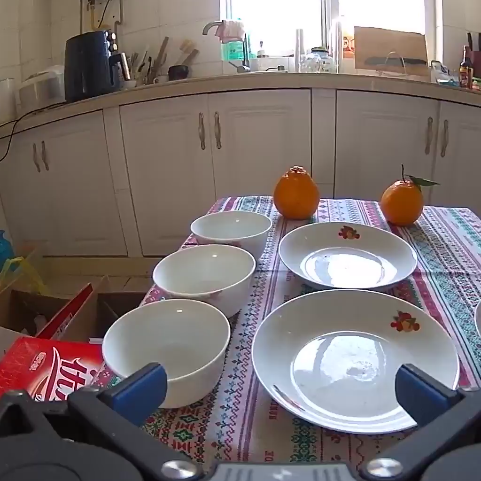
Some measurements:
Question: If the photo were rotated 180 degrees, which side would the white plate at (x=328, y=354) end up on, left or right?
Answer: left

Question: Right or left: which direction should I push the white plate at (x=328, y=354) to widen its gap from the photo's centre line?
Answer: right

